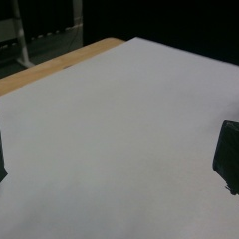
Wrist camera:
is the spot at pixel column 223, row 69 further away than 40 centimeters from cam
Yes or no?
Yes.
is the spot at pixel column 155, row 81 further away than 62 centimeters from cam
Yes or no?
No.
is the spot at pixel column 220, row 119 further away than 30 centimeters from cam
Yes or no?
Yes.
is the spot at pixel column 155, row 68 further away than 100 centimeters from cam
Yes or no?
No.
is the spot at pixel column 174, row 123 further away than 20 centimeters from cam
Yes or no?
Yes.
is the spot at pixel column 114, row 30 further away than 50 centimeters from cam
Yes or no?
Yes.
